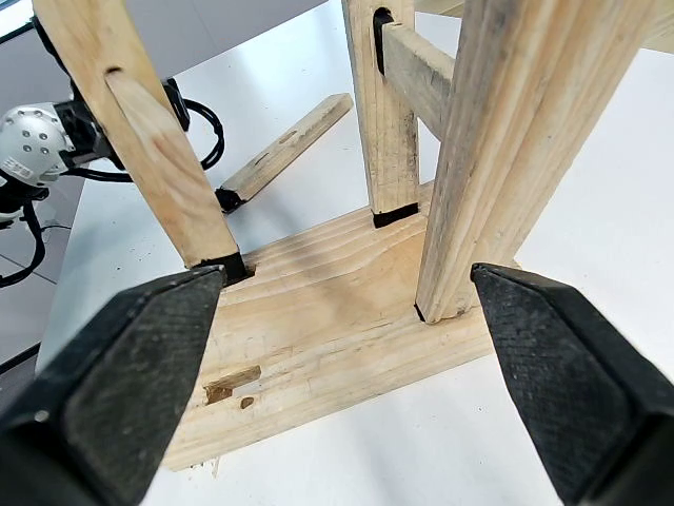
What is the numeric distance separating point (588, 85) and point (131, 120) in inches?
8.61

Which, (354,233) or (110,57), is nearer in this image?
(110,57)

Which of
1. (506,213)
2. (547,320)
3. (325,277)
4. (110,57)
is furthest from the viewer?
(325,277)

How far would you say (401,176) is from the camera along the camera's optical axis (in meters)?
0.235

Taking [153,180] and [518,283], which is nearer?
[518,283]

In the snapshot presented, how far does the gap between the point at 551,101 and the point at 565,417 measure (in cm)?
7.5

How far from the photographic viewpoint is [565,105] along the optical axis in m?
0.084

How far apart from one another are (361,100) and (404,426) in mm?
194

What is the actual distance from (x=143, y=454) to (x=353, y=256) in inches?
8.25

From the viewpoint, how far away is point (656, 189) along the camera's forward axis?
0.238 m

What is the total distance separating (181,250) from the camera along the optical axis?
24.3 cm

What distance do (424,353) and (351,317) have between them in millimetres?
56

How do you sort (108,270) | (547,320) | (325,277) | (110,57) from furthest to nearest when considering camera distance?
(108,270) → (325,277) → (110,57) → (547,320)

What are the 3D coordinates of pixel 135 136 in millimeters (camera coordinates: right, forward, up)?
(-125, 193, 78)

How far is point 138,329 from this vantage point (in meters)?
0.062

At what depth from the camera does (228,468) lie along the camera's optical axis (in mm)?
192

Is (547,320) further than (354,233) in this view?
No

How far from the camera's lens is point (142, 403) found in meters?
0.062

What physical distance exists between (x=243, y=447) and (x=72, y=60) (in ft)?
0.764

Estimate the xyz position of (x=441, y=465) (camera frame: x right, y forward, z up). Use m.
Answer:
(0.052, 0.166, -0.104)

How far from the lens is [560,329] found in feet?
0.204

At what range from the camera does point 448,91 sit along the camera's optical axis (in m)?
0.106

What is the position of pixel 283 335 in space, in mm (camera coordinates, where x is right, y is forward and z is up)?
(-42, 231, -50)
